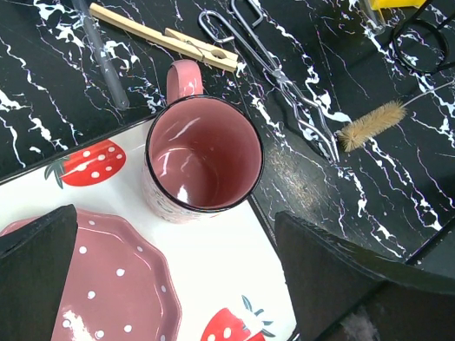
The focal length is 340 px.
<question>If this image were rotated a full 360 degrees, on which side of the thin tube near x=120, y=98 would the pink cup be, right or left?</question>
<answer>right</answer>
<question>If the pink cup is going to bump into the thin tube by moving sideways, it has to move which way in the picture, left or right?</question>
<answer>left</answer>
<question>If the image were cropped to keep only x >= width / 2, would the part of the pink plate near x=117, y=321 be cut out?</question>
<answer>yes</answer>
